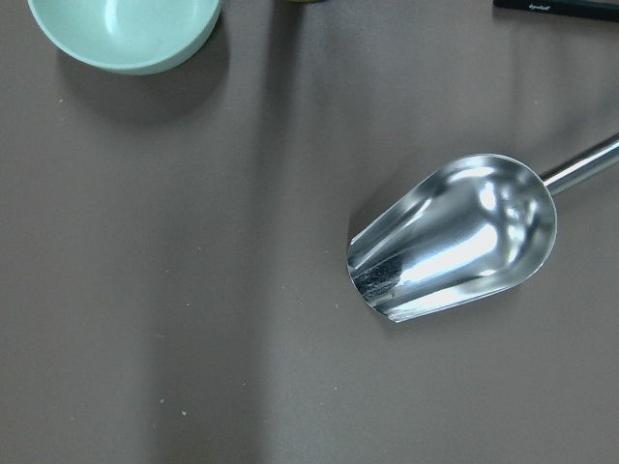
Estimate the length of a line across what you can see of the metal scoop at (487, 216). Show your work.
Physical size ≈ 9.6 cm
Opposite edges: (467, 157), (512, 286)
Size in pixels = √((512 − 467)² + (286 − 157)²) = 137 px
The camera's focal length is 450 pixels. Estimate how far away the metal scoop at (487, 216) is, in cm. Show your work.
Distance from the camera = focal length × physical size ÷ size in pixels = 450 × 9.6 ÷ 137 = 31.5 cm
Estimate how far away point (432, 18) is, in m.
0.35
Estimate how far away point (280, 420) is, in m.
0.34
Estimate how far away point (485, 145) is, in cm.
35.0
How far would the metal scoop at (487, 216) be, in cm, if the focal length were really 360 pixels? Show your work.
Distance from the camera = focal length × physical size ÷ size in pixels = 360 × 9.6 ÷ 137 = 25.2 cm
